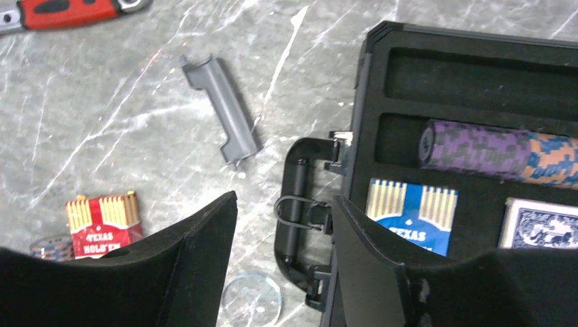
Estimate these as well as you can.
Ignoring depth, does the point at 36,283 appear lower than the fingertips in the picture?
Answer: yes
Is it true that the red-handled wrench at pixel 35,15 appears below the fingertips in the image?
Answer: no
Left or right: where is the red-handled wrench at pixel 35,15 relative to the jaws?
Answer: left
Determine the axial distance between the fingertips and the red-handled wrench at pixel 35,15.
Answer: about 8.6 inches
